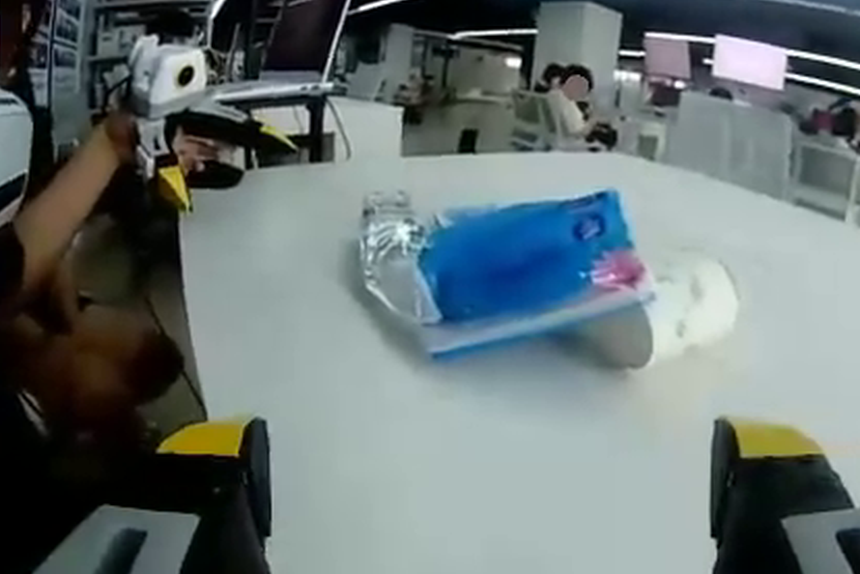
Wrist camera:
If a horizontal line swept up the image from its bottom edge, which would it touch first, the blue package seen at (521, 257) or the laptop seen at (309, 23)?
the blue package
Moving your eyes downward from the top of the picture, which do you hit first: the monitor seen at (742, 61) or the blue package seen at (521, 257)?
the monitor
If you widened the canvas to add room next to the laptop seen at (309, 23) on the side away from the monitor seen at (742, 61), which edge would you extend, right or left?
left
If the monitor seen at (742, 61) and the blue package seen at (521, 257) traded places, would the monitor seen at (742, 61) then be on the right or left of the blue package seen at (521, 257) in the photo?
left
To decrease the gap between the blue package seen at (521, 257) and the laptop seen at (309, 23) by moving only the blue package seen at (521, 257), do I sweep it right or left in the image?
left
